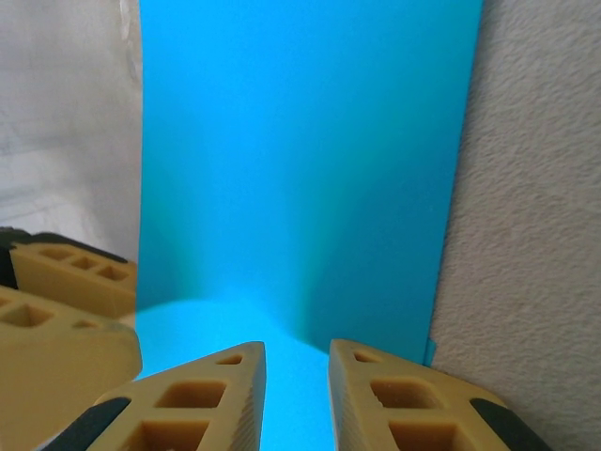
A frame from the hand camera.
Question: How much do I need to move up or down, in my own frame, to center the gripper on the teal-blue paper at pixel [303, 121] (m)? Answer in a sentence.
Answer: Seen from the wrist camera, the teal-blue paper sits off the gripper axis vertically, at 0.06 meters up.

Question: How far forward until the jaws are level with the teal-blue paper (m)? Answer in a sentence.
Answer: Projected onto the approach axis, the distance from the fingertips to the teal-blue paper comes to 0.01 meters.

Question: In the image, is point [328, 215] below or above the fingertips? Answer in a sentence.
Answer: Point [328, 215] appears above the fingertips in the image.

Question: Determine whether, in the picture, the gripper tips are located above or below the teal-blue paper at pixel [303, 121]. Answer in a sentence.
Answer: In the picture, the gripper tips are below the teal-blue paper at pixel [303, 121].

